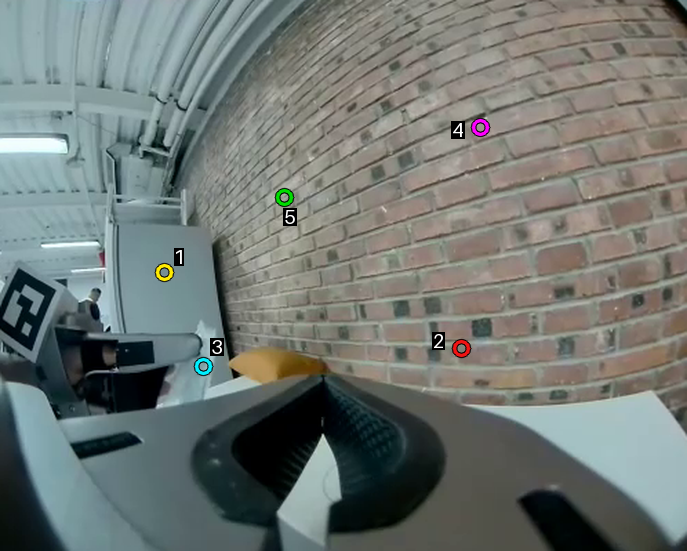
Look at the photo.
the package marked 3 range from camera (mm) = 149
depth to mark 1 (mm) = 814
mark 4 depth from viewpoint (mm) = 363
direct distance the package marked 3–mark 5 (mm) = 706
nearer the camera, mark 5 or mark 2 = mark 2
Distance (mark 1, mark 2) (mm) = 1216
